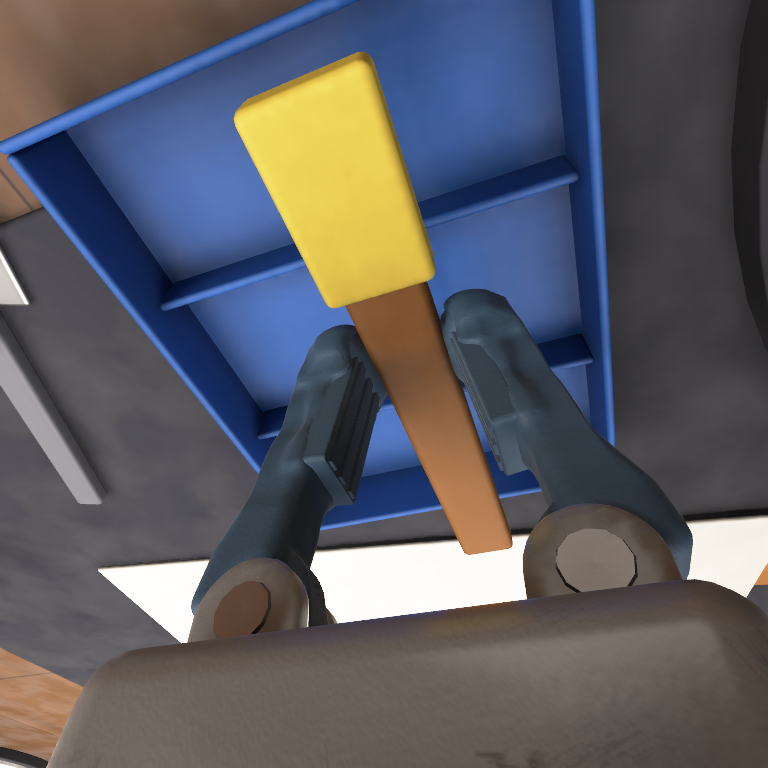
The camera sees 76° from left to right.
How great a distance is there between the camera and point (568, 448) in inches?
3.01

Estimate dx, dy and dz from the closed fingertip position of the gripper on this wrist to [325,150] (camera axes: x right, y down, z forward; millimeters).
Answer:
(-17, -29, -42)

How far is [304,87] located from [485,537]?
0.143m

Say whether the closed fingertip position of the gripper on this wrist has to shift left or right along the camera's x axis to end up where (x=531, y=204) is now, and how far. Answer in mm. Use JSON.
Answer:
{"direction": "right", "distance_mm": 38}

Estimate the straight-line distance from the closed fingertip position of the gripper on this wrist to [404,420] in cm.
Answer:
2.0

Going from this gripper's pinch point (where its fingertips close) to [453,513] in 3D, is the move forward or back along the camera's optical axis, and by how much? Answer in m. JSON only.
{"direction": "forward", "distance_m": 0.035}

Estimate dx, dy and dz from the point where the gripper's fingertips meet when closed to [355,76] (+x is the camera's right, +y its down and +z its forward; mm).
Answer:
(-11, -37, -49)

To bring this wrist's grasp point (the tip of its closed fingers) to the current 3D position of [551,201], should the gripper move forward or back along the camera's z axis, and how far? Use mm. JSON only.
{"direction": "forward", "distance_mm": 27}

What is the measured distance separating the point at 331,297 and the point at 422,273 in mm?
19

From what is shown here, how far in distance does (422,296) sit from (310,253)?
2.5 cm

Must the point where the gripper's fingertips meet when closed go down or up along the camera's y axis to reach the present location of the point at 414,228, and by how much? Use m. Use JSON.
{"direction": "up", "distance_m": 0.019}

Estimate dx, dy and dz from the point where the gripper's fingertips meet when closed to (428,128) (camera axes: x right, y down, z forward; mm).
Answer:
(5, -62, 14)

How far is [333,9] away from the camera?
0.100m

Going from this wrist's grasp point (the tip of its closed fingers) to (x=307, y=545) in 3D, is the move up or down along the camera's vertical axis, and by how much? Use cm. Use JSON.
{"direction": "down", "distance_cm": 4.0}

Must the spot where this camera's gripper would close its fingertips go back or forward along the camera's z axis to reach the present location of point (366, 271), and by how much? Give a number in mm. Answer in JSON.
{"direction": "back", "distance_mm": 27}

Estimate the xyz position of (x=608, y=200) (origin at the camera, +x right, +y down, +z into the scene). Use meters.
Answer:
(0.070, -0.057, 0.152)

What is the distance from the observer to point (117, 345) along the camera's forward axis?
0.194 meters

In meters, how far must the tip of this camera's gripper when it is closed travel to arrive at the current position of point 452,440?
0.029

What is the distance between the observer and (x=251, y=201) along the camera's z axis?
0.497 feet

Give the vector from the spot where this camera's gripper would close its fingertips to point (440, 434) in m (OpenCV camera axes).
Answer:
(0.008, 0.023, 0.009)
